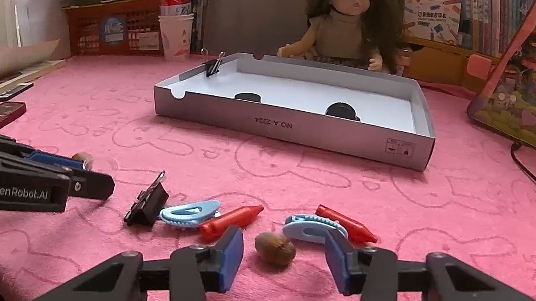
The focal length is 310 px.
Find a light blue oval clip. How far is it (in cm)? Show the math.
Position in the image: (300, 227)
Opposite edges: (313, 242), (318, 216)
Apparent span = √((318 − 313)² + (242 − 216)²) = 26 px
Real span ≈ 1.7 cm
Depth = focal length × real span ÷ apparent span = 310 × 1.7 ÷ 26 = 20.3 cm
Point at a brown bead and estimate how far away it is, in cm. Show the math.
Position in the image: (274, 249)
Opposite edges: (255, 245), (295, 253)
Apparent span = √((295 − 255)² + (253 − 245)²) = 41 px
Real span ≈ 2.3 cm
Depth = focal length × real span ÷ apparent span = 310 × 2.3 ÷ 41 = 17.4 cm
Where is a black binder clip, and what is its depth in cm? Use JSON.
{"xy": [151, 200], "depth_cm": 19.5}
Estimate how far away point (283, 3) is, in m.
0.59
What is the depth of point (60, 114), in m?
0.34
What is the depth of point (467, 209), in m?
0.23
